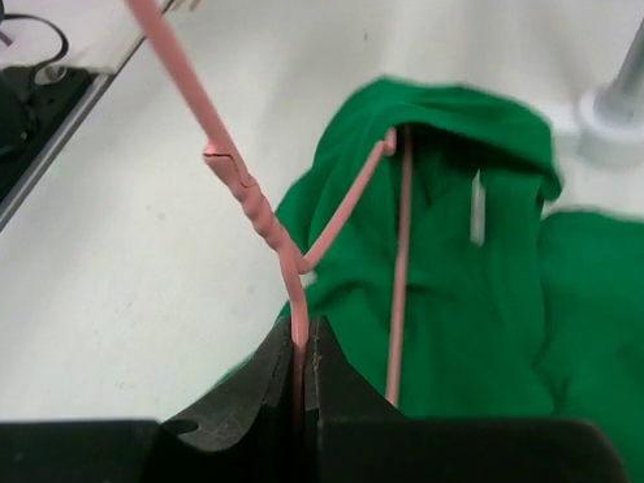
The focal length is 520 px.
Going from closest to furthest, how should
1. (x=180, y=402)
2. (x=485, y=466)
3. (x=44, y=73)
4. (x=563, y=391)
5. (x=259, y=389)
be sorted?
(x=485, y=466) < (x=259, y=389) < (x=563, y=391) < (x=180, y=402) < (x=44, y=73)

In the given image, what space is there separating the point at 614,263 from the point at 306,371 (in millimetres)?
219

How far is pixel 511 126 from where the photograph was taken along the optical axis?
29.4 centimetres

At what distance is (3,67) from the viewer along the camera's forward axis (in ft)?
1.654

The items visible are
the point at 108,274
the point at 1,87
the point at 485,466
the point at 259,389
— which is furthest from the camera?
the point at 1,87

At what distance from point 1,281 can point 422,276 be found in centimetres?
28.2

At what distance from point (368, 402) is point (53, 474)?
0.060 metres

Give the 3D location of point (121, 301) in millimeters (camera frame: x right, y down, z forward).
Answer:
(-127, 38, 325)

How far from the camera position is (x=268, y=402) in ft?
0.278

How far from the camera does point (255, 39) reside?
19.57 inches

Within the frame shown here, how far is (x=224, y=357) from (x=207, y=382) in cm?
1.7

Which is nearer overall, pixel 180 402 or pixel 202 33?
pixel 180 402

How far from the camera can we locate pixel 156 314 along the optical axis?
0.316m

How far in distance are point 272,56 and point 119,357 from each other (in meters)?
0.304

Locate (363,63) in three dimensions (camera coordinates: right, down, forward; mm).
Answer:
(36, -156, 456)

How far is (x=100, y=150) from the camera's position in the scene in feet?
1.376

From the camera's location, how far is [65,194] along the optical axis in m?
0.392

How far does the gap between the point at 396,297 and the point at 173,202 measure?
0.197 m

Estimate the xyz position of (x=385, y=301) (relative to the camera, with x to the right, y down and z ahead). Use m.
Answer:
(0.031, 0.030, 0.252)

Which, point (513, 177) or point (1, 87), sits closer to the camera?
point (513, 177)

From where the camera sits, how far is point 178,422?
7.6 centimetres

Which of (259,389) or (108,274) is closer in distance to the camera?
(259,389)

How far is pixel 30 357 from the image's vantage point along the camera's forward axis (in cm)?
30.6
